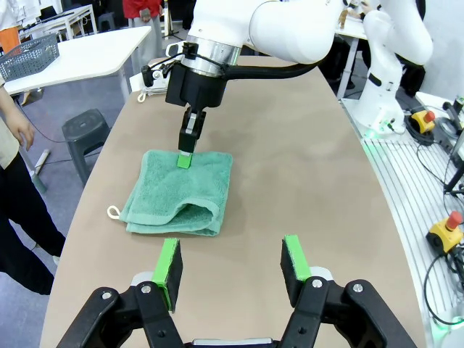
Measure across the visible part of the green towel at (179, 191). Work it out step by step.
Physical size ≈ 17.3 cm
Edges: (133, 190), (227, 194)
Size in pixels = sqrt((227 - 133)^2 + (194 - 190)^2) = 94 px
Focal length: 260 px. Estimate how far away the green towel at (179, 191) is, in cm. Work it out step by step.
Distance = focal length * physical size / size in pixels = 260 * 17.3 / 94 = 47.9 cm
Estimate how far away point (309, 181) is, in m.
0.49
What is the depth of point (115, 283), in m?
0.35
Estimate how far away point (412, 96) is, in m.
2.61
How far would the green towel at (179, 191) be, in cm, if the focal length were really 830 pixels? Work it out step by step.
Distance = focal length * physical size / size in pixels = 830 * 17.3 / 94 = 152.8 cm
